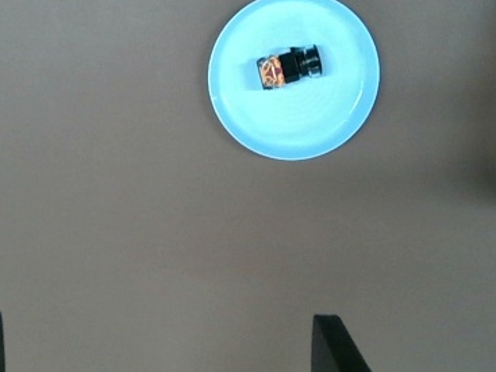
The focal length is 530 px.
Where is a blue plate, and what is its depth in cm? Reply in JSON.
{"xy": [302, 119], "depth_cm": 59.4}
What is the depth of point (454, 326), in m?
0.630
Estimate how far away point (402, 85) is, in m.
0.582
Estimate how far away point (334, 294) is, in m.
0.639
